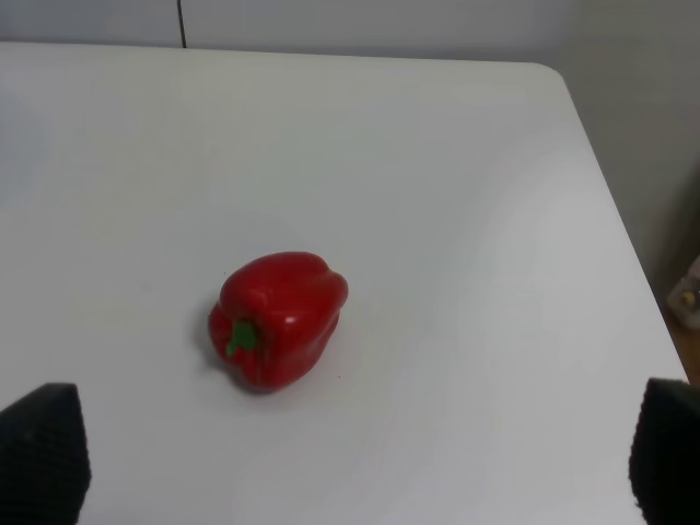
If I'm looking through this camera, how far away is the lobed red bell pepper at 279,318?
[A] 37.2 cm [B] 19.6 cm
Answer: A
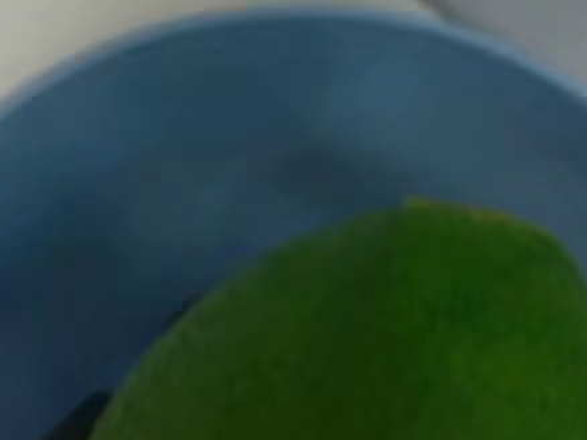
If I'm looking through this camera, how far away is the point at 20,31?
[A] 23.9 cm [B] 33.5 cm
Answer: B
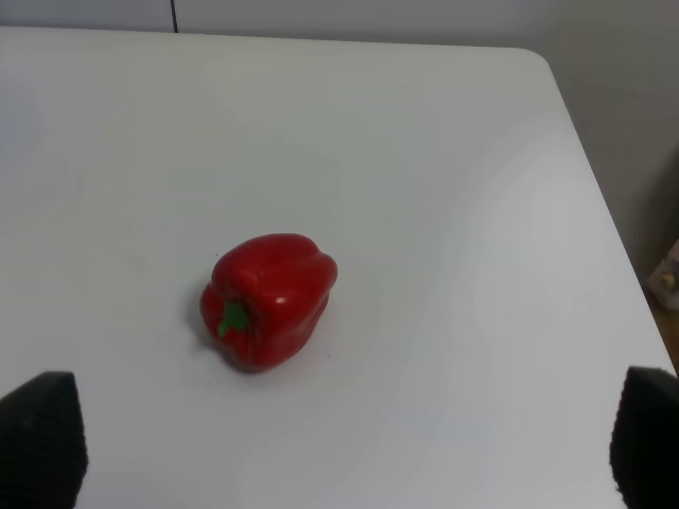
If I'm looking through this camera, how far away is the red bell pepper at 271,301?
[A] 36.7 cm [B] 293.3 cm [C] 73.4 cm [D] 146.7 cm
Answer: A
